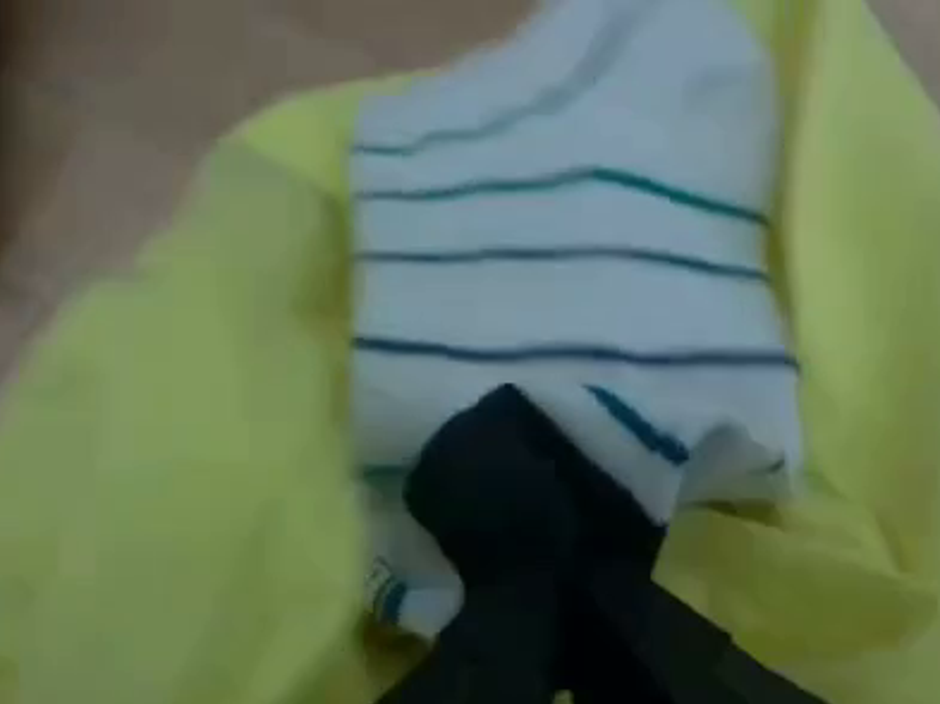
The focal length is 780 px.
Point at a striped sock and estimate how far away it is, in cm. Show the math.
Location: (577, 264)
Edge pixels: (357, 261), (764, 261)
Apparent size = 764 - 357 = 407 px
Actual size ≈ 7.5 cm
Depth = focal length · actual size / apparent size = 780 · 7.5 / 407 = 14.4 cm
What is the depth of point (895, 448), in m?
0.14
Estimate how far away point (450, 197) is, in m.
0.14
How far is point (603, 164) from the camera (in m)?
0.15
